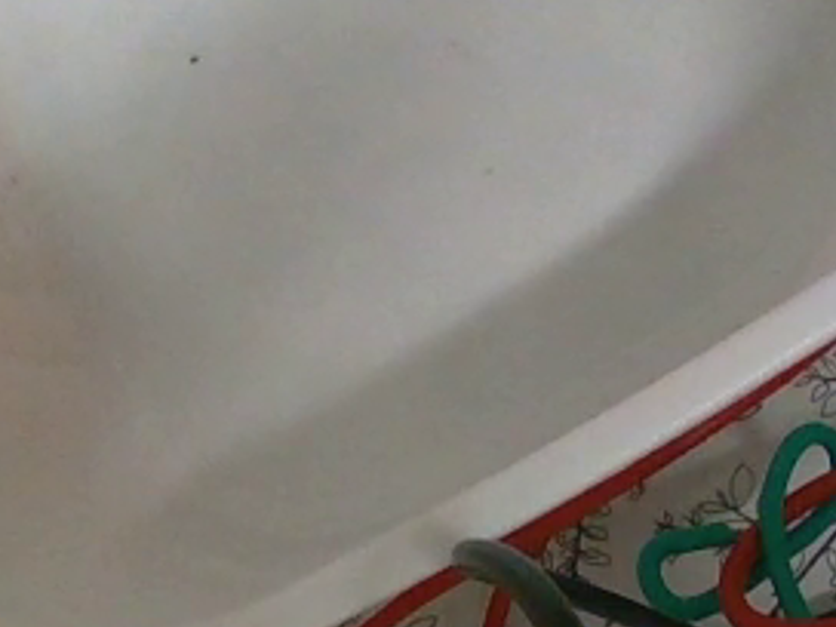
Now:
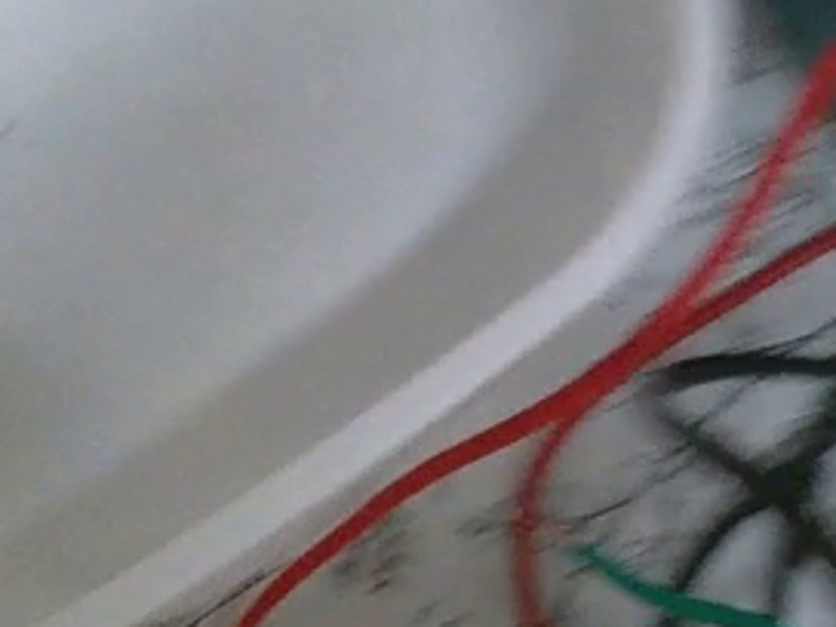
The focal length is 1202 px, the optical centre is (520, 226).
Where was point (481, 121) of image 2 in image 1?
[701, 81]
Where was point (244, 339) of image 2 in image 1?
[430, 298]
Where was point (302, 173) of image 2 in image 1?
[502, 124]
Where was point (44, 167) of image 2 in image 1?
[230, 98]
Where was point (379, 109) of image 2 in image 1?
[590, 60]
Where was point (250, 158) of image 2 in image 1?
[447, 103]
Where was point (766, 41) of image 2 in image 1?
out of view
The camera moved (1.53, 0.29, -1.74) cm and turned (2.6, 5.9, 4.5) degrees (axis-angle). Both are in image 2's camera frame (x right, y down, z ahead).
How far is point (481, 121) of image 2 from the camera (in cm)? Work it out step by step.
In image 1: (701, 81)
Lens distortion: small
With the camera's turn undone = (701, 81) rotated by (-2.6, -5.9, -4.5) degrees = (566, 128)
Parallax in x = 566 - 481 = 85 px
Pixels from centre = 566 - 520 = 46 px
Depth = (focal length * move right - pixels from centre * move ahead) / parallax = (1202 * 1.53 - 46 * (-1.74)) / 85 = (1839.06 - (-80.04)) / 85 = 1919.1 / 85 = 22.6 cm
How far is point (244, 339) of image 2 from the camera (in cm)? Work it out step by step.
In image 1: (430, 298)
Lens distortion: small
With the camera's turn undone = (430, 298) rotated by (-2.6, -5.9, -4.5) degrees = (312, 366)
Parallax in x = 312 - 244 = 68 px
Pixels from centre = 312 - 520 = -208 px
Depth = (focal length * move right - pixels from centre * move ahead) / parallax = (1202 * 1.53 - (-208) * (-1.74)) / 68 = (1839.06 - 361.92) / 68 = 1477.14 / 68 = 21.7 cm
